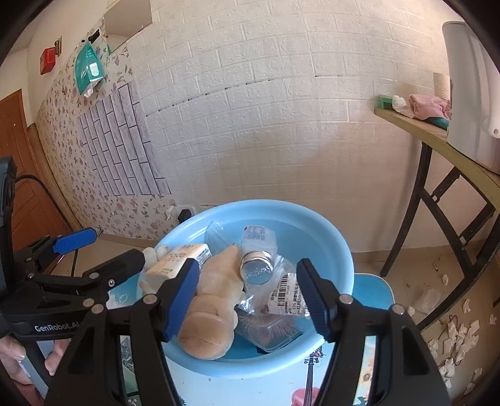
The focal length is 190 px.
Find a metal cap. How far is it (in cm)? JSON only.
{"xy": [257, 264], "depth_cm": 17.0}
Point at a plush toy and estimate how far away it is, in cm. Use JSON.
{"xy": [205, 336], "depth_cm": 11.1}
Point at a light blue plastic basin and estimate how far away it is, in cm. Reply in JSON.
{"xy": [304, 234], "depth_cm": 25.9}
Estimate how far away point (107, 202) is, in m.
1.105
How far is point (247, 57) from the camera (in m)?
0.465
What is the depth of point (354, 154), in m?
0.571
